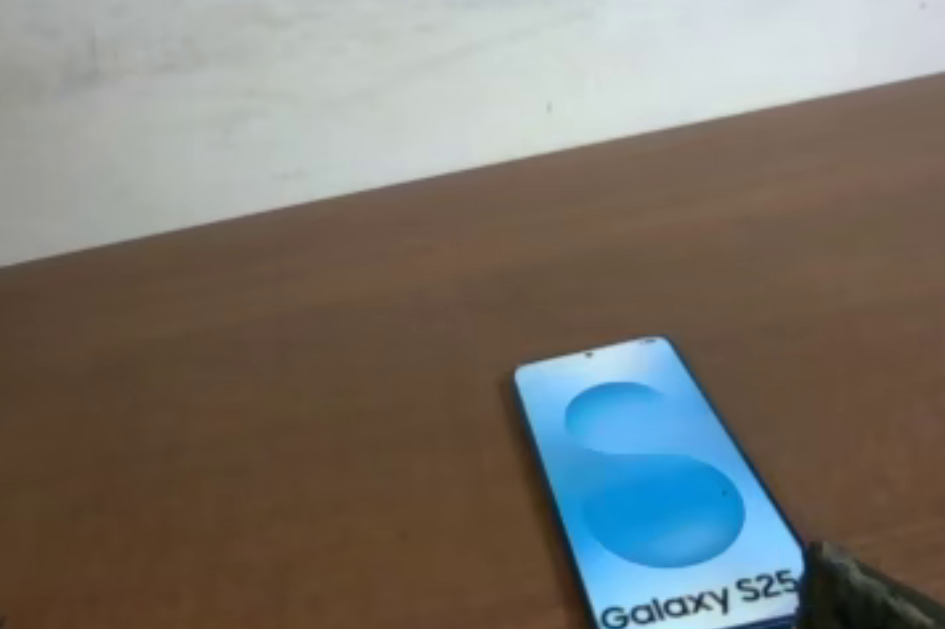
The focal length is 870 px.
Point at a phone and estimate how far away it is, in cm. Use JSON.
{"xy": [678, 534], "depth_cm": 30.1}
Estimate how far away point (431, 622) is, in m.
0.298
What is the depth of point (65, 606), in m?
0.338
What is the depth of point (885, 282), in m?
0.415
